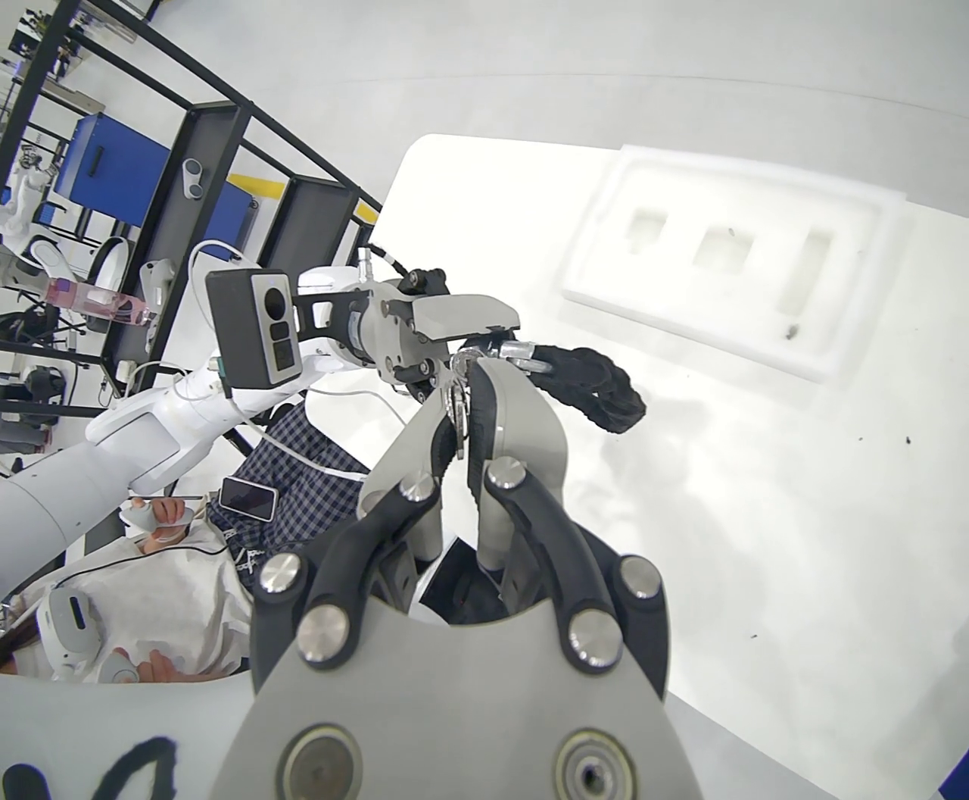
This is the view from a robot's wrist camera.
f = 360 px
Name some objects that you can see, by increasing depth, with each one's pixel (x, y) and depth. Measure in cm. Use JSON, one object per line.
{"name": "white foam tray", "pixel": [776, 266], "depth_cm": 36.8}
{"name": "smartphone", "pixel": [256, 501], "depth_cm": 79.8}
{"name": "pink bottle", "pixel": [86, 299], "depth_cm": 80.7}
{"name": "black metal shelf", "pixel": [210, 133], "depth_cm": 82.8}
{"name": "black metal shelf", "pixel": [312, 218], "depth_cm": 112.2}
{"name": "blue storage box", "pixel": [109, 167], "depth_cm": 138.6}

